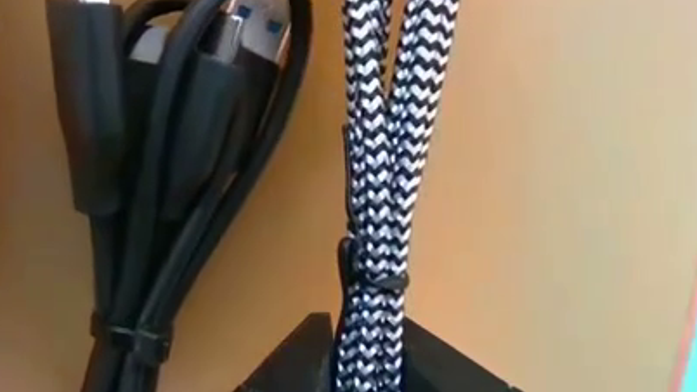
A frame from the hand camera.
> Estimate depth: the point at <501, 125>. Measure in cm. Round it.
14 cm
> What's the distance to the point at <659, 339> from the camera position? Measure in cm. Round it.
17 cm
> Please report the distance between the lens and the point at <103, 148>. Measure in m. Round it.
0.09 m
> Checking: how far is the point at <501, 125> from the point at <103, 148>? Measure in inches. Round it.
4 in
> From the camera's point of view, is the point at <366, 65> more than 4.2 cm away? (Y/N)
Y
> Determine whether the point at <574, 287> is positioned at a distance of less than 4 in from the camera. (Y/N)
N
